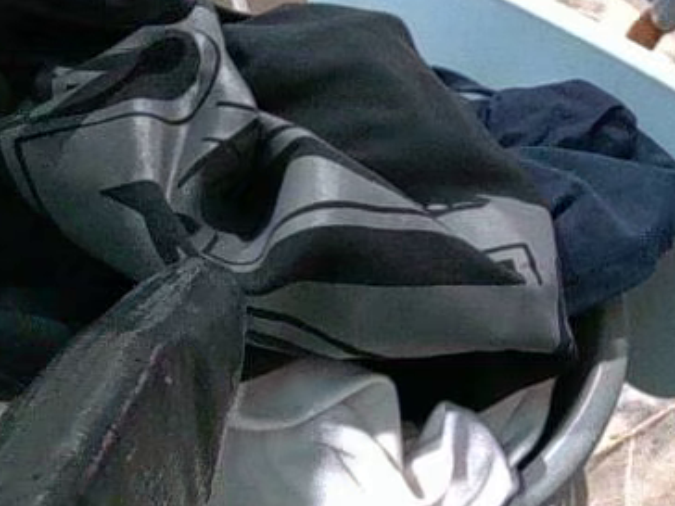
Operator: What distance separates point [88, 232] from the camera?
(A) 232 mm
(B) 115 mm
(C) 57 mm
Robot: (A)
Operator: Let me know the depth of the black-and-grey printed garment at [286, 210].
(A) 232 mm
(B) 116 mm
Robot: (A)
Operator: Does point [201, 291] fall at a range of less than 200 mm from the camera?
(A) Yes
(B) No
Robot: (A)
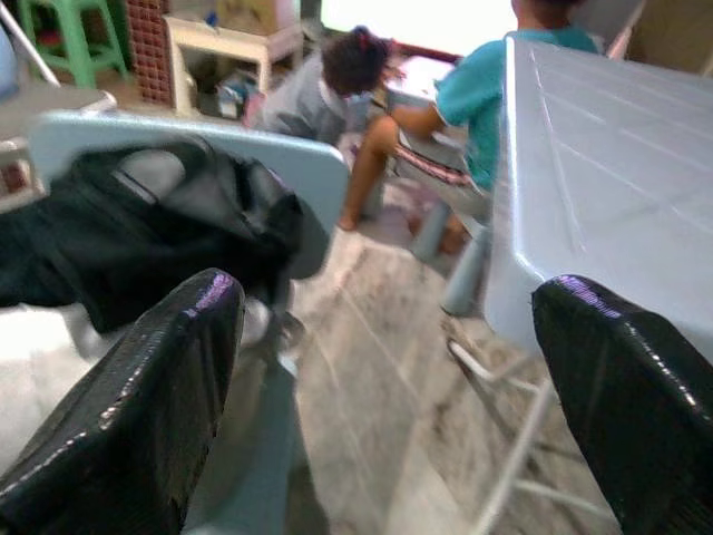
Operator: What distance separates point [435, 114] from the camera?
(A) 467 mm
(B) 1120 mm
(C) 724 mm
Robot: (B)
Operator: Let me know the depth of the white table at [602, 167].
(A) 186 mm
(B) 337 mm
Robot: (B)
Operator: Does point [667, 244] fall at a range of less than 320 mm from the camera?
(A) Yes
(B) No
Robot: (A)
